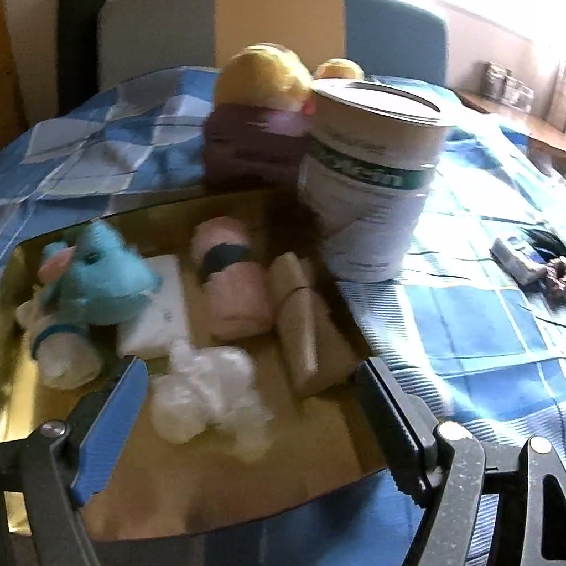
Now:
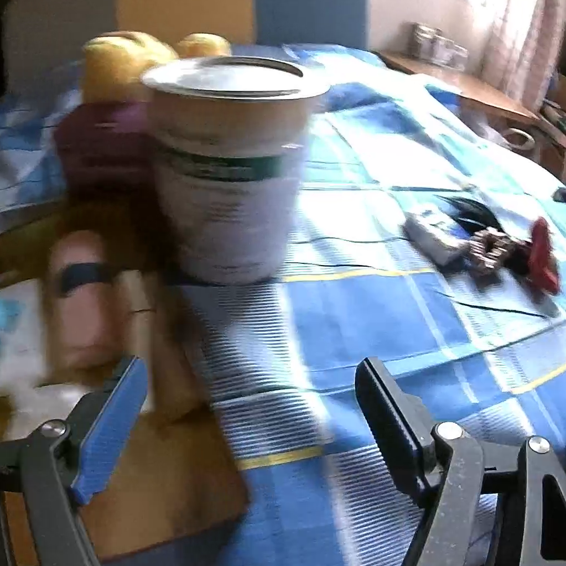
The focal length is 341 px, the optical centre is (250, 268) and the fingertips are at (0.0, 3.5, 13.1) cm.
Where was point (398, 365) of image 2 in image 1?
[493, 360]
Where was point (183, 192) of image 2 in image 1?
[338, 191]
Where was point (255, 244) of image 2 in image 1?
[389, 246]
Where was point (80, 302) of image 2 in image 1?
[237, 277]
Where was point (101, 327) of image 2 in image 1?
[258, 301]
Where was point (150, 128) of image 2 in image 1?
[311, 132]
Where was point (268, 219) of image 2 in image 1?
[402, 226]
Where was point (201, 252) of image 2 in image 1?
[341, 247]
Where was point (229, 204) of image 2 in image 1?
[378, 207]
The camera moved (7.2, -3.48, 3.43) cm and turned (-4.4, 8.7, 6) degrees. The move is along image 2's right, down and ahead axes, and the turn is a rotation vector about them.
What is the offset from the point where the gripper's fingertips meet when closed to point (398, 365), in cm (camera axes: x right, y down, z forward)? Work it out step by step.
In image 1: (493, 360)
Lens distortion: too large to triangulate
Estimated depth ~ 24.5 cm
Right of the camera ~ 11.8 cm
Down from the camera ~ 7.7 cm
From the fingertips = (right, down, depth) - fingertips = (11.8, 7.7, 24.5) - (0.0, 3.5, 13.1) = (11.8, 4.2, 11.4) cm
Between the fingers? no
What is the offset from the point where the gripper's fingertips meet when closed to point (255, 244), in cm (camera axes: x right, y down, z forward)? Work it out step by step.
In image 1: (389, 246)
Lens distortion: too large to triangulate
Estimated depth ~ 26.7 cm
Right of the camera = (x - centre x) * depth / focal length = (255 - 250) * 26.7 / 341 = 0.4 cm
Down from the camera = (y - centre y) * depth / focal length = (244 - 268) * 26.7 / 341 = -1.9 cm
From the fingertips = (right, down, depth) - fingertips = (0.4, -1.9, 26.7) - (0.0, 3.5, 13.1) = (0.4, -5.4, 13.6) cm
Between the fingers? no
